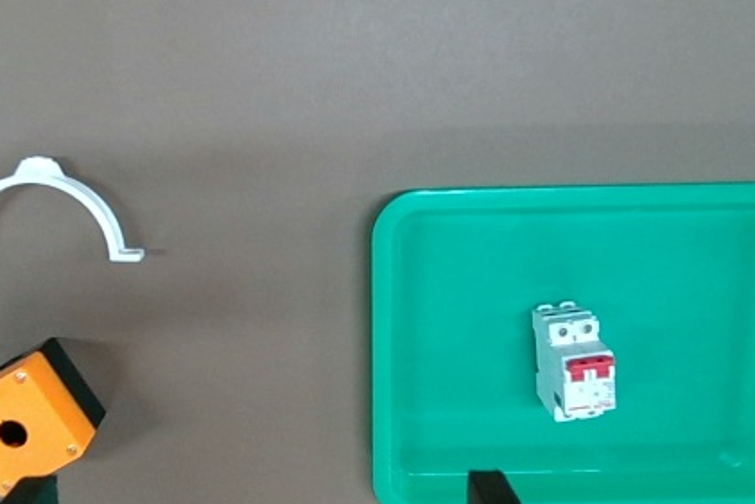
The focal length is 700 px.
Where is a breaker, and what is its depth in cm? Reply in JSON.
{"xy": [574, 363], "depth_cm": 47.3}
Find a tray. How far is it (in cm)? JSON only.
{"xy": [702, 278], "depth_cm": 53.0}
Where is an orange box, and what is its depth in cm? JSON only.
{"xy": [27, 418], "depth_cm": 48.7}
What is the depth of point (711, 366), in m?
0.546
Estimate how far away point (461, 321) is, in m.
0.539
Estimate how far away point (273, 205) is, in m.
0.519
